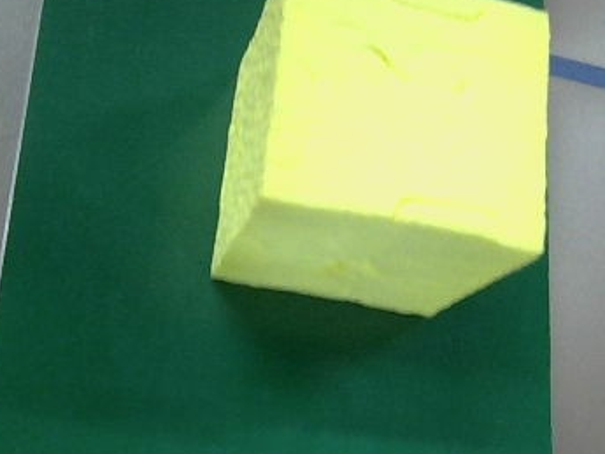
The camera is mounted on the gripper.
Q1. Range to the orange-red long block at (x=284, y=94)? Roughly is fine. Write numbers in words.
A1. Not found.

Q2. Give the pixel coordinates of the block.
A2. (x=383, y=128)

